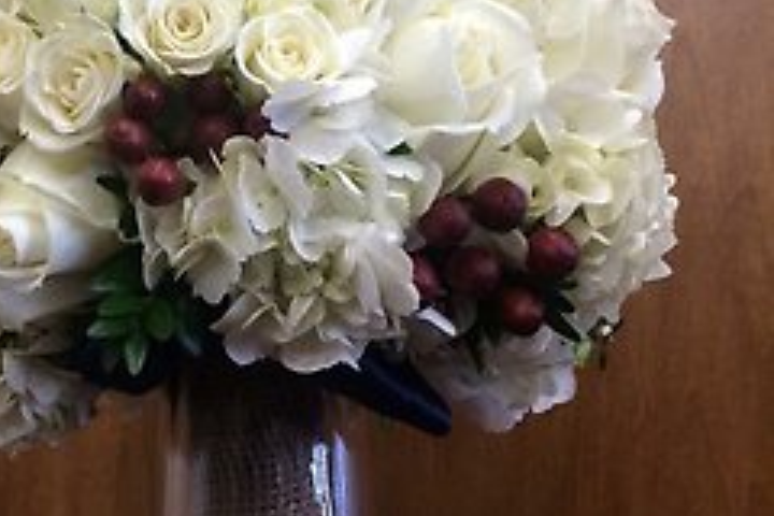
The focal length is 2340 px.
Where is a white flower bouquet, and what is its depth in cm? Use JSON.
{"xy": [259, 101], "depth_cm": 72.8}
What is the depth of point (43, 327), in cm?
77.0
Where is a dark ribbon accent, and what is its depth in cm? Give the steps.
Location: (340, 378)
Edge pixels: (62, 359), (449, 407)
Apparent span = √((449 - 62)² + (407 - 359)²) = 390 px
Physical span ≈ 13.0 cm
Distance from the camera = focal length · physical span / apparent span = 2340 · 13.0 / 390 = 78.0 cm
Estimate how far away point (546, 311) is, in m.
0.770
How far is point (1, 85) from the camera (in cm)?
74.5
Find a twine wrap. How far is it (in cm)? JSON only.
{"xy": [253, 507], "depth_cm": 79.2}
